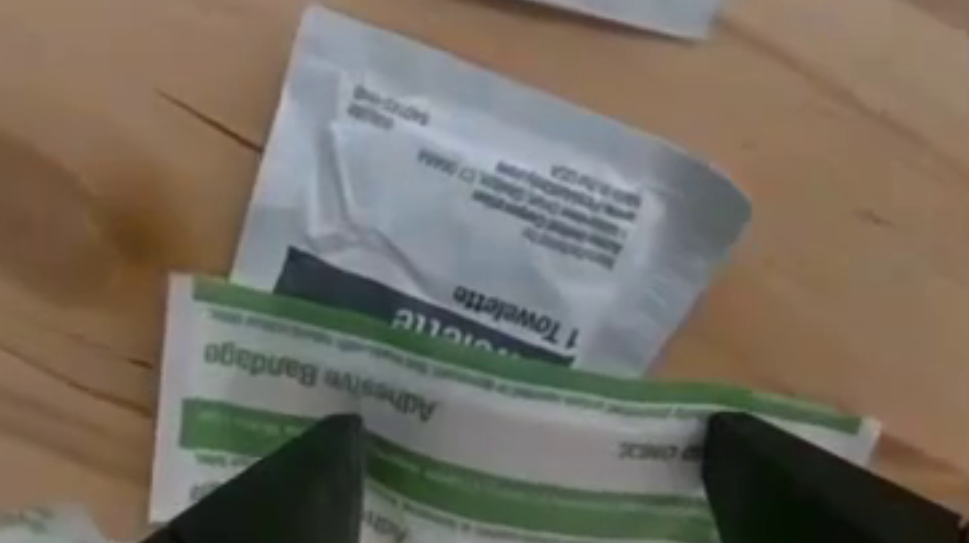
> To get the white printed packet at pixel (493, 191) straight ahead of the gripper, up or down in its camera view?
up
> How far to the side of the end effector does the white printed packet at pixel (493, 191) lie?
left 0.3 inches
